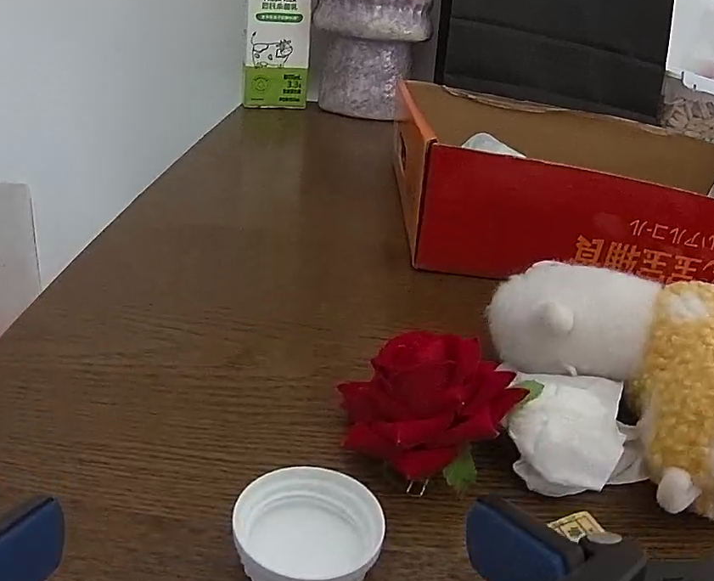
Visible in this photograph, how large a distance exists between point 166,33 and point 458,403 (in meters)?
0.753

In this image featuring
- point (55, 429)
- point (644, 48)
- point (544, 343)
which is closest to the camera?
point (55, 429)

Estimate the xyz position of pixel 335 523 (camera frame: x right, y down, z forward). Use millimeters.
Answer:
(-5, 64, 168)

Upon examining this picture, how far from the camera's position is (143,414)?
221mm

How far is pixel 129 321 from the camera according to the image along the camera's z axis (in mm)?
275

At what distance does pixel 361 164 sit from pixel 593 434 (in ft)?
1.250

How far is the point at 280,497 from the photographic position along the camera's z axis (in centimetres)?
17.2

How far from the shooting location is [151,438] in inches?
8.23

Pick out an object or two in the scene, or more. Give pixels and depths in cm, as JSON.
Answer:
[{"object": "plush toy", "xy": [688, 379], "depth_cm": 19.7}, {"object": "crumpled tissue", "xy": [570, 430], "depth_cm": 20.0}, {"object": "red cardboard box", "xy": [594, 227], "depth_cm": 33.4}, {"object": "white lid", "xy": [308, 546], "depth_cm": 16.0}]

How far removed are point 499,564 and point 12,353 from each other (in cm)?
21.8

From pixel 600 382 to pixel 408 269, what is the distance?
152mm

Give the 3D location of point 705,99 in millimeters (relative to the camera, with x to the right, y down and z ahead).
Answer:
(427, -235, 663)

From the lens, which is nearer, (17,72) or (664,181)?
(664,181)

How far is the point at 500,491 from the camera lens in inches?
8.07

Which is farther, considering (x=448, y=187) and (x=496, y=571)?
(x=448, y=187)

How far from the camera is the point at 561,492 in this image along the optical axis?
196 millimetres

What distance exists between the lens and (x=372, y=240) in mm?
388

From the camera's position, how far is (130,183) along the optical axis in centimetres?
88.0
